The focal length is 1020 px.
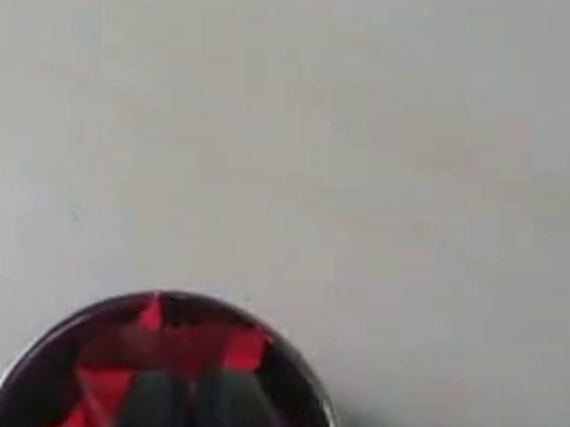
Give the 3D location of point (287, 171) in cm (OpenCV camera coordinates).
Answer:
(0.1, -1.2, 28.5)

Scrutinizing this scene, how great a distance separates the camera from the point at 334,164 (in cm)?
28.6

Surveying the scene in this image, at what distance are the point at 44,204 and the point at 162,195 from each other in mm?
33

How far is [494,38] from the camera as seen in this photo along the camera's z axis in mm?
302

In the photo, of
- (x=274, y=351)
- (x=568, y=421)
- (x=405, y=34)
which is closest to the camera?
(x=274, y=351)

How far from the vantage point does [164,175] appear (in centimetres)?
28.3

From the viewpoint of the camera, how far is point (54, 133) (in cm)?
28.7

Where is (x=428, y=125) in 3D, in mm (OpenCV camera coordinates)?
(40, -25, 291)

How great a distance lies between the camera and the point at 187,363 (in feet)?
0.594

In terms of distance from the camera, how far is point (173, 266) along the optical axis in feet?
0.898

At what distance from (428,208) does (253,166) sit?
49 millimetres

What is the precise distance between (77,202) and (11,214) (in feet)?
0.061

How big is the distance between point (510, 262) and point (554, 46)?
6.8 cm

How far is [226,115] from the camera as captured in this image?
291mm

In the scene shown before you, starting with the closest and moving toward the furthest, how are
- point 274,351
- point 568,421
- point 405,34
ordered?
point 274,351 < point 568,421 < point 405,34

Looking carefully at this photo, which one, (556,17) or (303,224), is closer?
(303,224)

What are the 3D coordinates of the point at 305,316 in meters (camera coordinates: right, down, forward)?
(0.005, 0.027, 0.271)

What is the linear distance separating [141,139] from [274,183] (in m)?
0.040

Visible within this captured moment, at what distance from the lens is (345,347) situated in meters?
0.269

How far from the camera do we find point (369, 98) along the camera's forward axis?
11.58 inches

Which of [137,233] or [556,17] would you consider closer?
[137,233]

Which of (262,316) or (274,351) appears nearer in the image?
(274,351)

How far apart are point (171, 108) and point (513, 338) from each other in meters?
0.112
